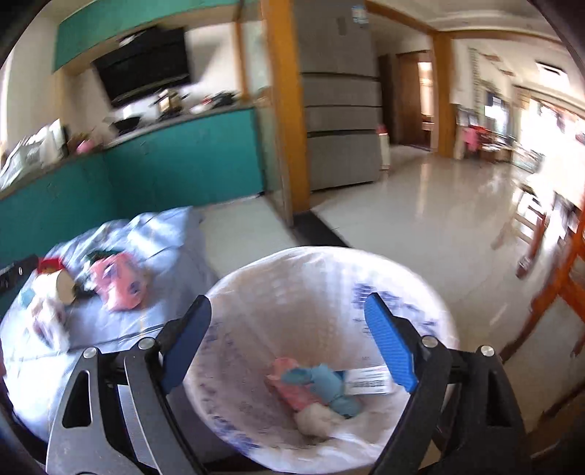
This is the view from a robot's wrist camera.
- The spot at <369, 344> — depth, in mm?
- about 291 mm
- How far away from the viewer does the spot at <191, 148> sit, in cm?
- about 150.1 cm
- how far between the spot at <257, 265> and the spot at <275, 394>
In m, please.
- about 0.190 m
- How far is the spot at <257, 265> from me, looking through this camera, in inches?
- about 12.0 in
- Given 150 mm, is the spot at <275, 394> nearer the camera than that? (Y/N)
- N
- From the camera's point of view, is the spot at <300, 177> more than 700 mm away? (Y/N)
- Y
